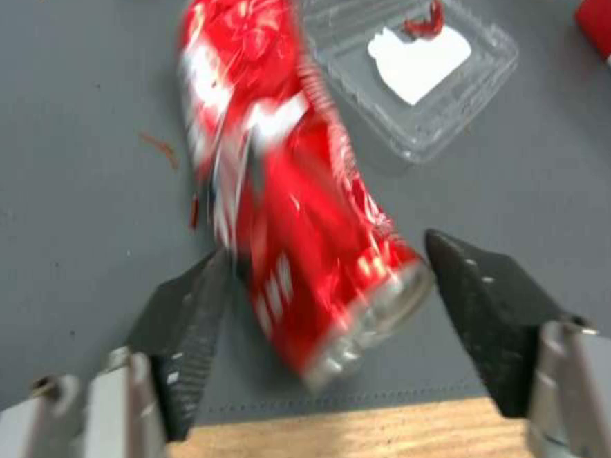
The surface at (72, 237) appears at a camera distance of 13 cm.
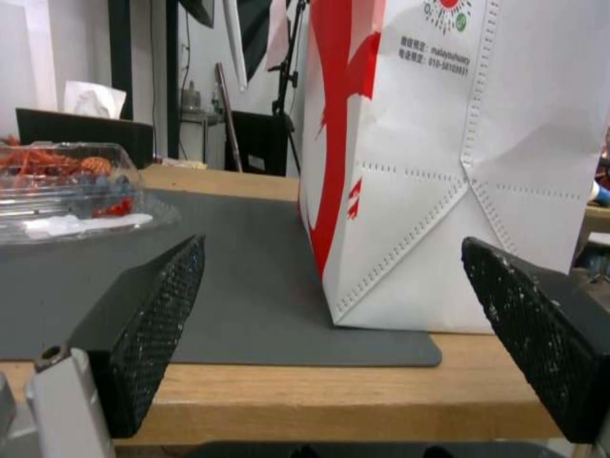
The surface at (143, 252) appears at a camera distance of 33 cm.
